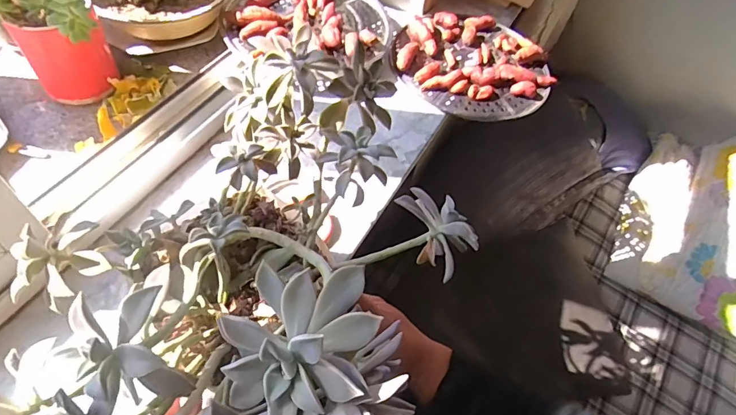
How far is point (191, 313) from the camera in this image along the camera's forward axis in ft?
1.087

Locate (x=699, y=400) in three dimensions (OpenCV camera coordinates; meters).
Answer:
(0.699, 0.408, 0.938)

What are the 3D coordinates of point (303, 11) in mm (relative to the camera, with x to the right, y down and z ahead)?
(-104, -310, 713)

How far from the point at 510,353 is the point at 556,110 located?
0.566m

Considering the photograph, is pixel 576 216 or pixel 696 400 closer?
pixel 696 400

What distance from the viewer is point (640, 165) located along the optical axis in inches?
45.06

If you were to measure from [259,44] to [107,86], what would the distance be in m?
0.351

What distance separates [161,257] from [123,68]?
1.541 feet

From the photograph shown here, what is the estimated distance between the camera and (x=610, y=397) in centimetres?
90.3

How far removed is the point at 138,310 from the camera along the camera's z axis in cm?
26.1

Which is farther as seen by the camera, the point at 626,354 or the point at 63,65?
the point at 626,354

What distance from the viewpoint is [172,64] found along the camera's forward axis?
69.1 centimetres

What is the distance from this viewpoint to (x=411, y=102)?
697 millimetres

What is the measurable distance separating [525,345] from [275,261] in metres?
0.622

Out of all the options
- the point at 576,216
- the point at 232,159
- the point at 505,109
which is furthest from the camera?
the point at 576,216

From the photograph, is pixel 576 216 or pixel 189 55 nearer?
pixel 189 55

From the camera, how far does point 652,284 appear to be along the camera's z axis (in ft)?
3.203

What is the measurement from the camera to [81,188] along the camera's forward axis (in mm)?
507

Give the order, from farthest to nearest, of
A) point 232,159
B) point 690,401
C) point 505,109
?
point 690,401 > point 505,109 > point 232,159

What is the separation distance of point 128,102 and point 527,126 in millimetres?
790

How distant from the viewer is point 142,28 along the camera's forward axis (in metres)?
0.654

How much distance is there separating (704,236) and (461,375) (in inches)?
35.22

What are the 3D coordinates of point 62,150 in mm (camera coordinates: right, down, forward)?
(-399, -73, 565)
